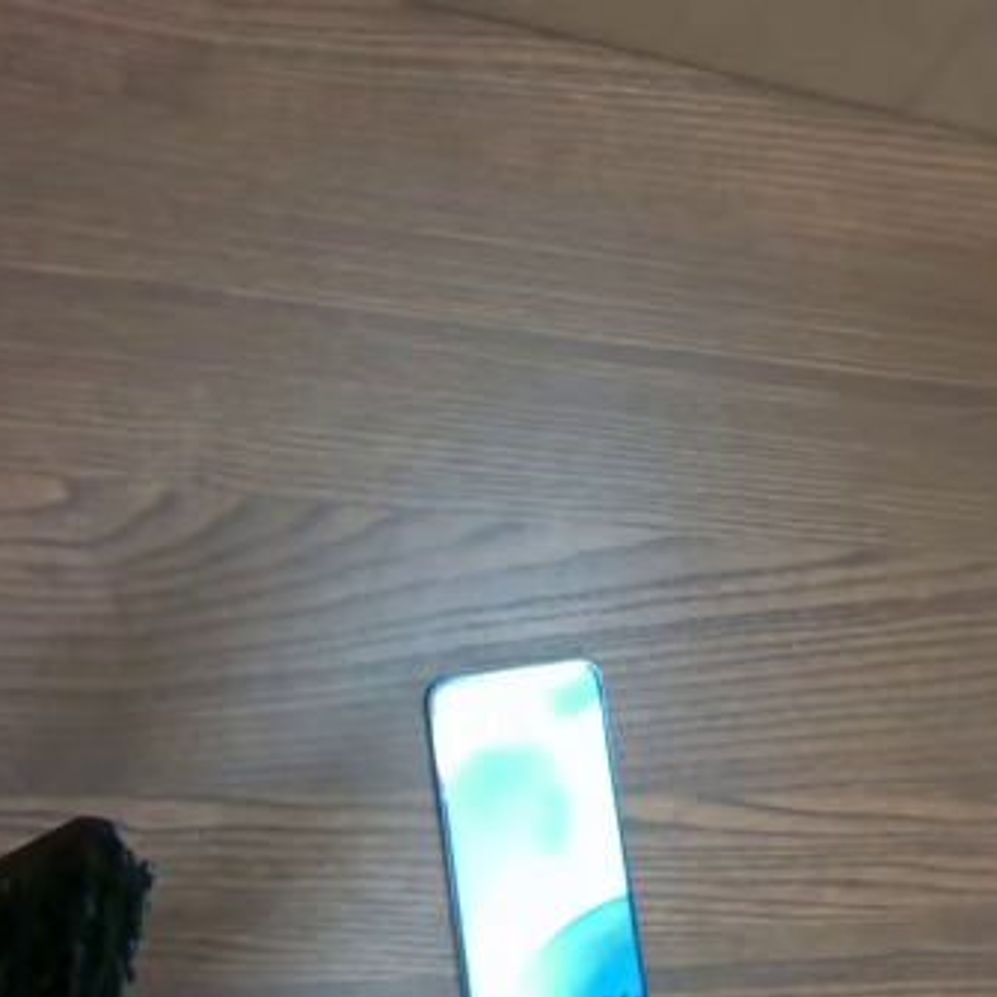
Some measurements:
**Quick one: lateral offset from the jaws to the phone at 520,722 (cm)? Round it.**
4 cm left

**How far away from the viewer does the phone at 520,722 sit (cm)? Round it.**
41 cm

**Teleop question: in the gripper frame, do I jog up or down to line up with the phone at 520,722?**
down

